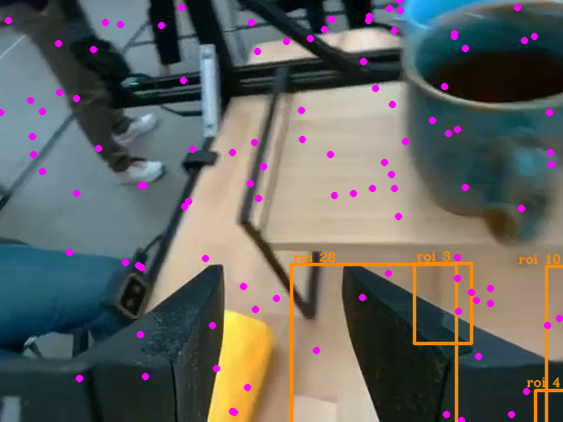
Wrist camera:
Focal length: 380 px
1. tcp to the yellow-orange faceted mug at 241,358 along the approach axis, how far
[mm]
170 mm.
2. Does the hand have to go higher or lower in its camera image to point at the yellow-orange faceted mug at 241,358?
Down.
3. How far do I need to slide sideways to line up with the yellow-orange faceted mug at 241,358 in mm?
Left 23 mm.
